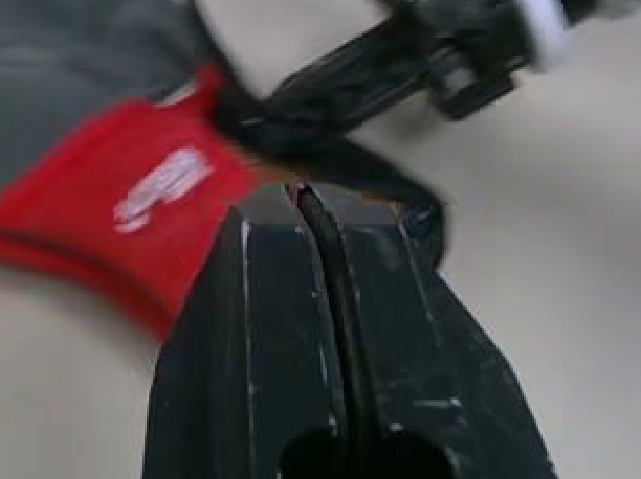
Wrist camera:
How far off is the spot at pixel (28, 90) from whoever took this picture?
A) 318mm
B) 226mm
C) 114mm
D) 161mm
A)
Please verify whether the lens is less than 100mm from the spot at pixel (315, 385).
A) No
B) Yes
B)
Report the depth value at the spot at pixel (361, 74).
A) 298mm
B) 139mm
A)
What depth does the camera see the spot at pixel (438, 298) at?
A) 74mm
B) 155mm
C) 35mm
A)
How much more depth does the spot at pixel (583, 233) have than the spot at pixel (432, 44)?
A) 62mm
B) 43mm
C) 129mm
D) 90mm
B)
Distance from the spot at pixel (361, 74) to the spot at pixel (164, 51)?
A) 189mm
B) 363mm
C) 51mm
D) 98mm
D)
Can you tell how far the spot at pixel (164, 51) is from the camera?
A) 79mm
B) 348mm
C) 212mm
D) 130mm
B)
